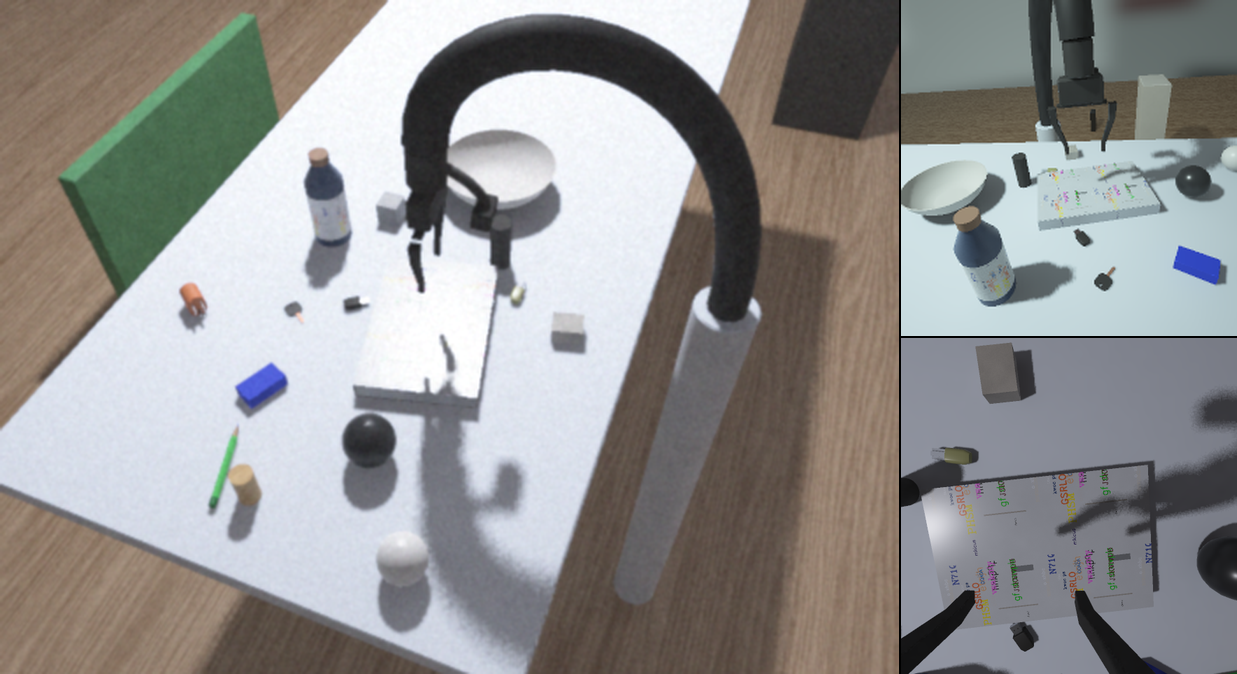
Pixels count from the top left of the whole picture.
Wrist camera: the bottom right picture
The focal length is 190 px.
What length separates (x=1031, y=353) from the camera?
203 mm

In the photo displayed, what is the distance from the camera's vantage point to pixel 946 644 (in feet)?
0.776

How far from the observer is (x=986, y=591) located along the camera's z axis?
207 mm

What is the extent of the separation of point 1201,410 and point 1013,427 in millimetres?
214

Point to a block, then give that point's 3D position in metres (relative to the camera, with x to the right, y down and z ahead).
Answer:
(998, 373), at (-0.069, -0.129, 0.181)

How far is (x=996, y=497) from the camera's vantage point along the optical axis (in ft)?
0.638

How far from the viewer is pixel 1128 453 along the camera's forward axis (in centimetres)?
22.9

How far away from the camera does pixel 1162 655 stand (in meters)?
0.271

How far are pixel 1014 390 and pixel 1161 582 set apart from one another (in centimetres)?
28.0

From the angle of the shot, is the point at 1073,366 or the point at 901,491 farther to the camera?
the point at 1073,366

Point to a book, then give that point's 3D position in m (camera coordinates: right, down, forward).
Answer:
(1043, 544), at (-0.029, 0.042, 0.206)

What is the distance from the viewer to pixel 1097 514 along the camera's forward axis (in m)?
0.208

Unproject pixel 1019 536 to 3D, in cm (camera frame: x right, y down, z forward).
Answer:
(-5.5, 3.3, 20.2)

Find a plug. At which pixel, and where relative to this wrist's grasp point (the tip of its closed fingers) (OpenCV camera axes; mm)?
[1022,637], offset (-30, 104, 113)

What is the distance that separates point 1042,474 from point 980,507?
0.078 meters

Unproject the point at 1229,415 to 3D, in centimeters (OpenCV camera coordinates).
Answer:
(18.1, -10.3, 23.5)

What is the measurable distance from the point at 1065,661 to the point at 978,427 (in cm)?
31.3

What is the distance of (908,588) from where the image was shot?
222 mm
